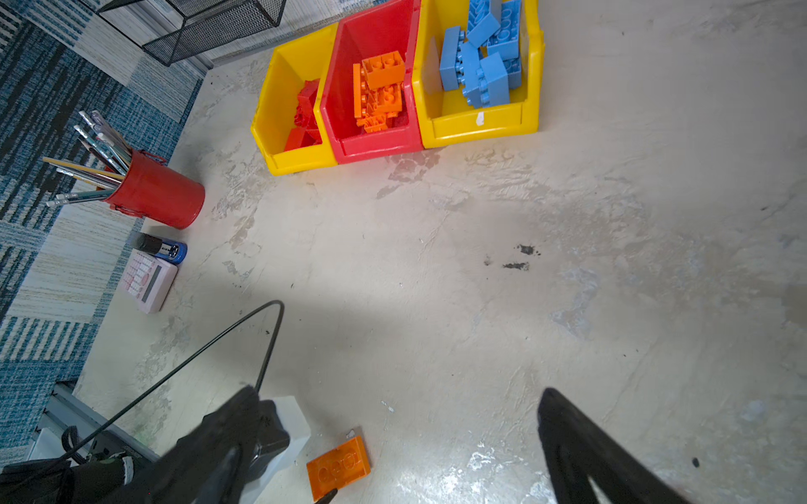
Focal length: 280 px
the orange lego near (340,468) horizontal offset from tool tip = left by 59 mm
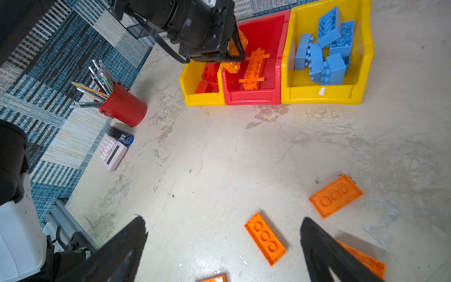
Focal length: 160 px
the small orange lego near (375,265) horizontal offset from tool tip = right by 184 mm
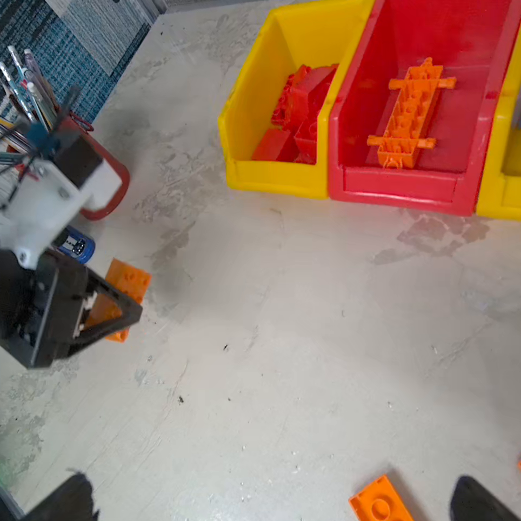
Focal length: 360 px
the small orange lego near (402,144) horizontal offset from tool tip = right by 118 mm
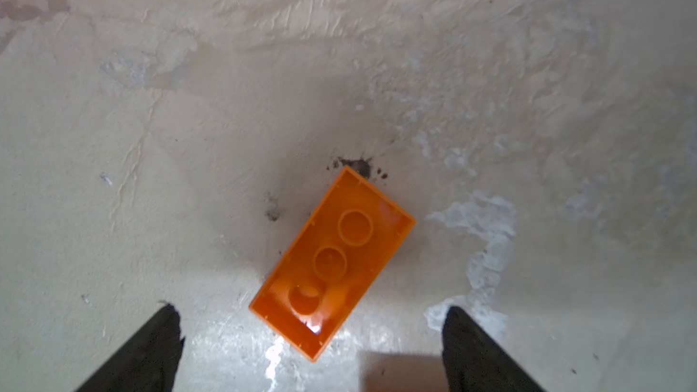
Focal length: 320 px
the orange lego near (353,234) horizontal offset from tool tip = right by 15 mm
